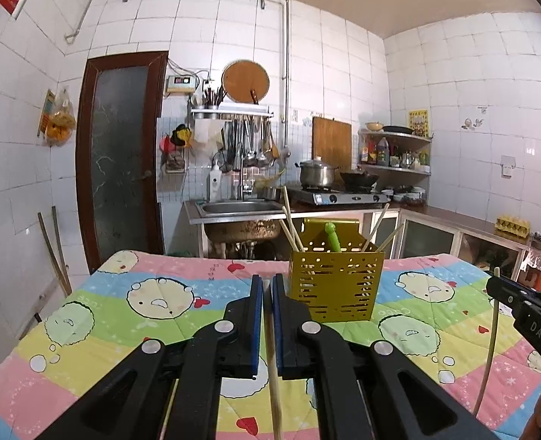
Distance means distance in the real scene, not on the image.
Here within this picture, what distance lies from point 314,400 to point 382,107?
8.717 ft

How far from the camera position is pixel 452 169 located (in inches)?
63.08

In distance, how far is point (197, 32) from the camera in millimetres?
1281

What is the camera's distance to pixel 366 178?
160.2 cm

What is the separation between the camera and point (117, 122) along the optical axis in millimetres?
1256

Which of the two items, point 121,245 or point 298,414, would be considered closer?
point 298,414

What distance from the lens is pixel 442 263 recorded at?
54.6cm

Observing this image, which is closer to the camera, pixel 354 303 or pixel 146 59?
pixel 354 303

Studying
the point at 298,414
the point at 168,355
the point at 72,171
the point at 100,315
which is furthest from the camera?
the point at 72,171

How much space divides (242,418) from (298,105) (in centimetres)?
194.6

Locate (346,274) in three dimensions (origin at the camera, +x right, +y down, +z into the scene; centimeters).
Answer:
(11.9, 8.5, 34.6)

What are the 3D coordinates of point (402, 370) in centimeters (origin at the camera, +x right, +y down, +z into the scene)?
(3.8, 4.3, 4.9)

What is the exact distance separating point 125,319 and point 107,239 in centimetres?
144.8

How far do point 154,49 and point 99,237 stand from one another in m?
1.44

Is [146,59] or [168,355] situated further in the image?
[146,59]

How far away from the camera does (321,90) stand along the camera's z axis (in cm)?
179.1

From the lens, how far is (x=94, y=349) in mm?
227

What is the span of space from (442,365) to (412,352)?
0.06m

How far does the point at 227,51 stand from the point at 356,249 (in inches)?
68.28

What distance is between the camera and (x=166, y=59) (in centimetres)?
126.1

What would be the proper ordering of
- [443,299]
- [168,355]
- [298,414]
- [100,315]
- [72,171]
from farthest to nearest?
[72,171] > [443,299] > [100,315] > [298,414] > [168,355]

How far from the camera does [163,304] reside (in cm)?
37.7

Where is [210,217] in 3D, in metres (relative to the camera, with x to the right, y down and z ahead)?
(-0.285, -0.013, 1.087)
